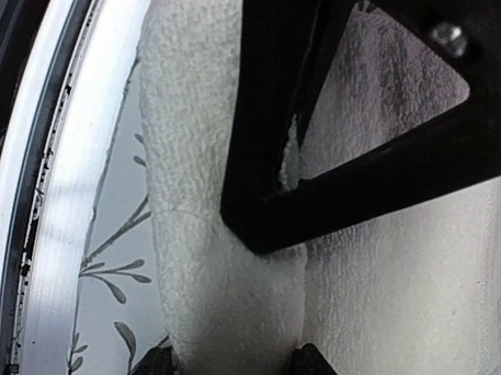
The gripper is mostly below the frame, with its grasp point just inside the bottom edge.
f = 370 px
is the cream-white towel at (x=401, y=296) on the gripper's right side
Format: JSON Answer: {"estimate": true}
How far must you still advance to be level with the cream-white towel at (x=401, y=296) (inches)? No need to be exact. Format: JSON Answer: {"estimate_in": 1}
